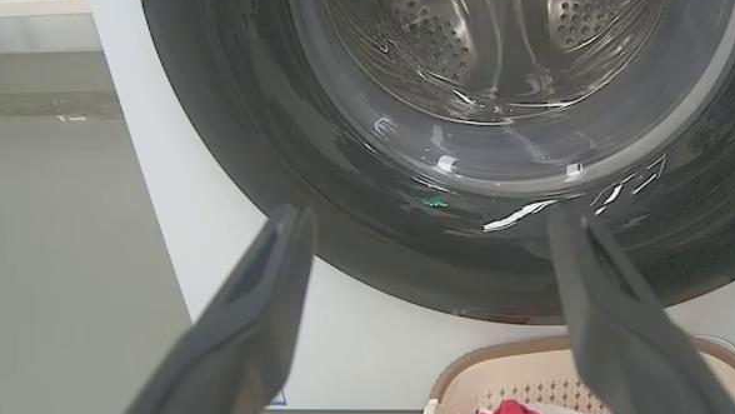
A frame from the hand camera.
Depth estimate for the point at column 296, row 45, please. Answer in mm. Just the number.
451
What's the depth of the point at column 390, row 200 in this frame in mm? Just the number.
492
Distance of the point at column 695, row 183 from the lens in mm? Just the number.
428
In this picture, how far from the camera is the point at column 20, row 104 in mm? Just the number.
1354
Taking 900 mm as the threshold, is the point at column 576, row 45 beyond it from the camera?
No.
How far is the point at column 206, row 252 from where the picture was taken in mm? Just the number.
584
